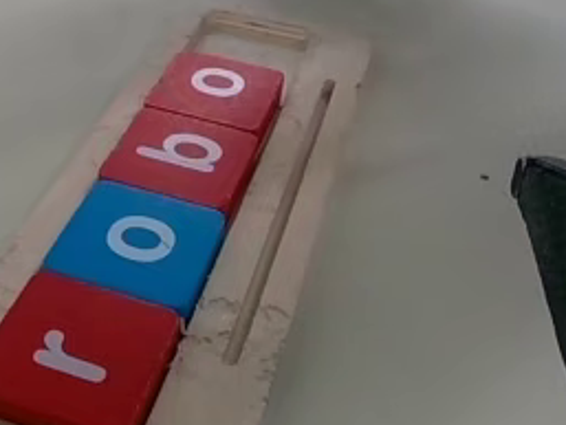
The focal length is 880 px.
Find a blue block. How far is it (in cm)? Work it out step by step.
Pixel: (135, 243)
Edges: (71, 218), (210, 268)
Span in the image = sqrt((210 - 71)**2 + (268 - 218)**2) = 148 px
Physical span ~ 3.4 cm
Distance from the camera = focal length * physical span / span in the image = 880 * 3.4 / 148 = 20.2 cm
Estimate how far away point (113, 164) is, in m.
0.218
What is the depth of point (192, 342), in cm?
17.8
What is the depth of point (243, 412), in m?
0.168
